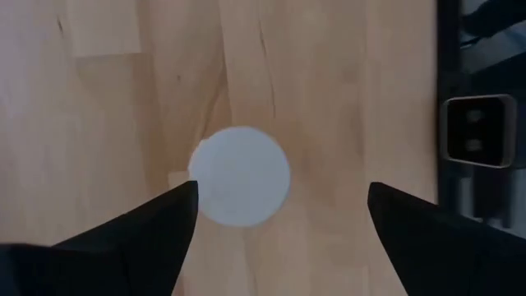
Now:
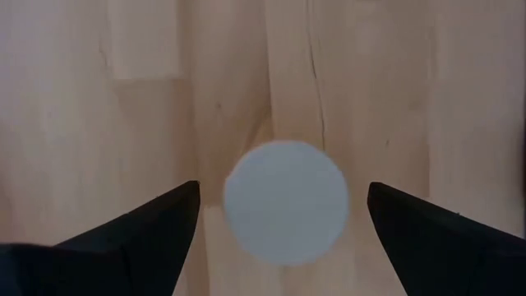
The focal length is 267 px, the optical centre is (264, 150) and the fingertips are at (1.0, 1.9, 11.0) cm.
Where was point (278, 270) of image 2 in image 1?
[239, 228]
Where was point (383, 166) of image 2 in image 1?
[322, 132]
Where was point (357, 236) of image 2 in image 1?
[303, 194]
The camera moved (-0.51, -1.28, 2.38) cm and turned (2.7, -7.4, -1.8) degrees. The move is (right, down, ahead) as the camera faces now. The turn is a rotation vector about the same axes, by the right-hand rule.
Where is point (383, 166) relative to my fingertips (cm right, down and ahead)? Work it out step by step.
Match in image 1: (322, 132)
Lens distortion: small, but the shift is too small to rely on once the turn is undone
Estimated depth ≈ 16.2 cm
Right of the camera = (x - centre x) × depth / focal length = (383 - 264) × 16.2 / 267 = 7.2 cm
Down from the camera = (y - centre y) × depth / focal length = (166 - 150) × 16.2 / 267 = 1.0 cm
From the fingertips = (right, down, depth) - fingertips = (7.2, 1.0, 16.2) - (1.0, 1.9, 11.0) = (6.2, -0.9, 5.2) cm
If I closed now, would that point be between the fingertips? no
